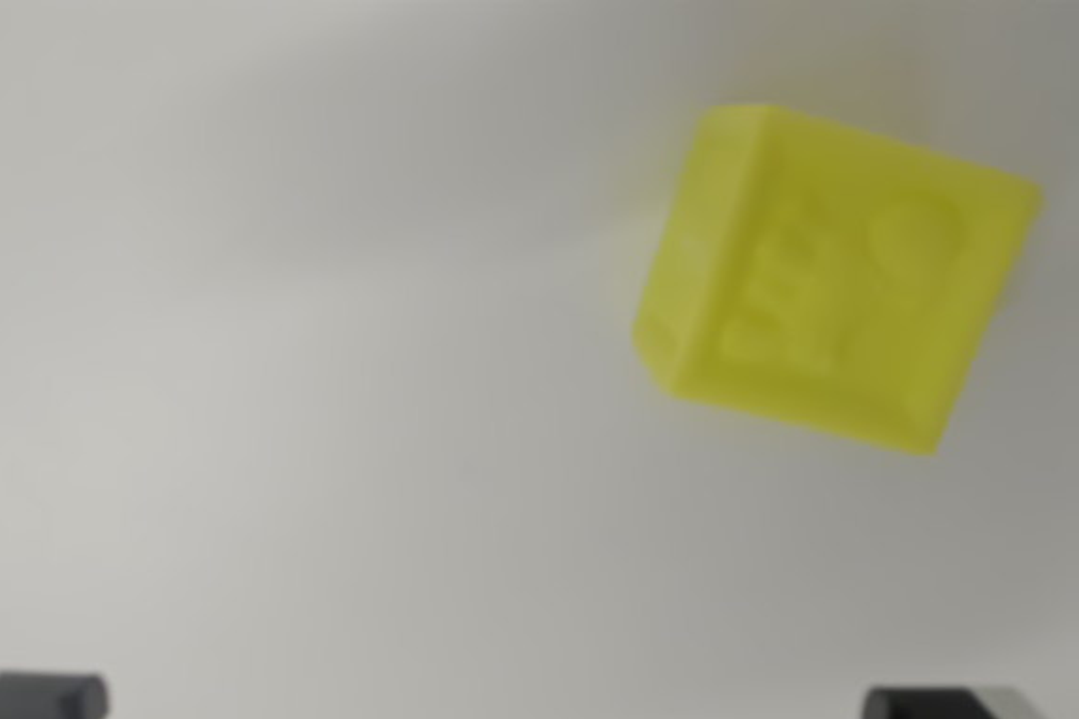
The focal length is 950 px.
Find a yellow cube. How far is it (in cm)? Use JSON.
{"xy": [837, 258], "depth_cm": 17.7}
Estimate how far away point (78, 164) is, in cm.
22.2
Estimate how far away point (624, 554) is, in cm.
25.0
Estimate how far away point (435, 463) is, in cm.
24.2
